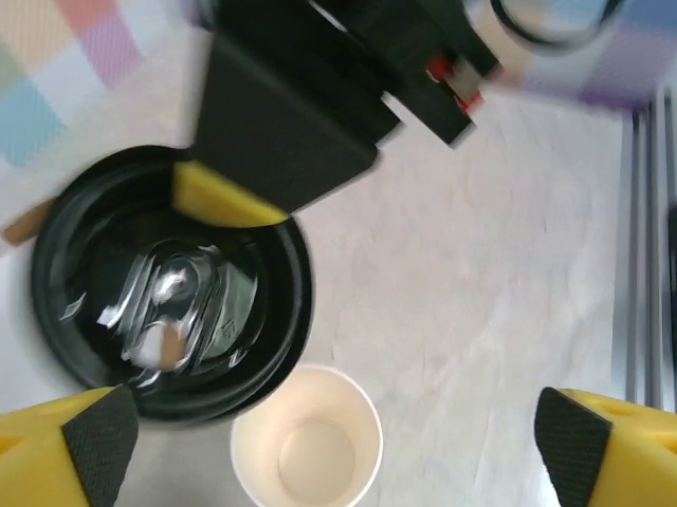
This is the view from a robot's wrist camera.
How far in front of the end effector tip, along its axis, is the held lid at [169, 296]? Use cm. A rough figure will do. 5
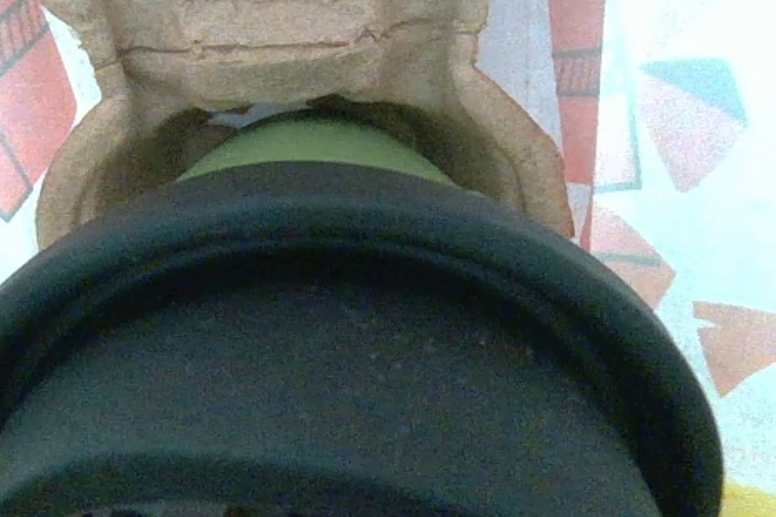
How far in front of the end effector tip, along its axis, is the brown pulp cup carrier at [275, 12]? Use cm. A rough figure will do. 5
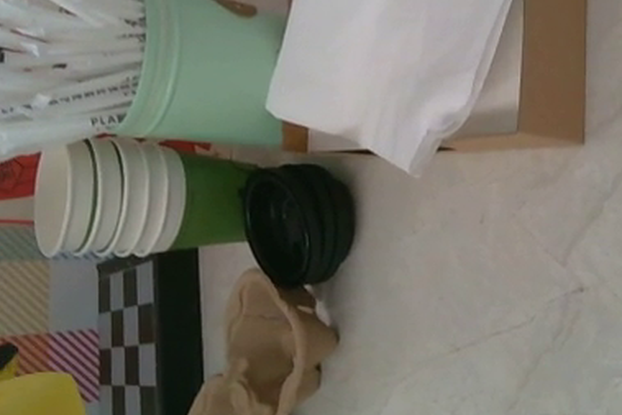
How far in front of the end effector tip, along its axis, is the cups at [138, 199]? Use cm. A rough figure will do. 33
